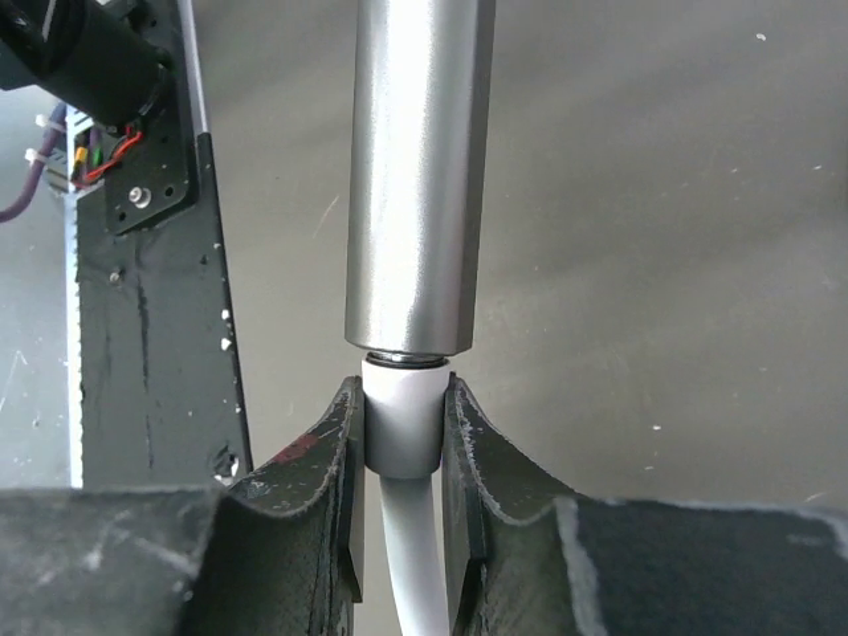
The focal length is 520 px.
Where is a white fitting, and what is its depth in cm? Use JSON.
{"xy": [404, 398], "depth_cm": 12.4}
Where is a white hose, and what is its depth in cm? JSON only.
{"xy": [416, 573], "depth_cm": 13.5}
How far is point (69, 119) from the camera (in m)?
0.40
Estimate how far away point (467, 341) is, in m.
0.13
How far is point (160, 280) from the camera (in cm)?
31.6
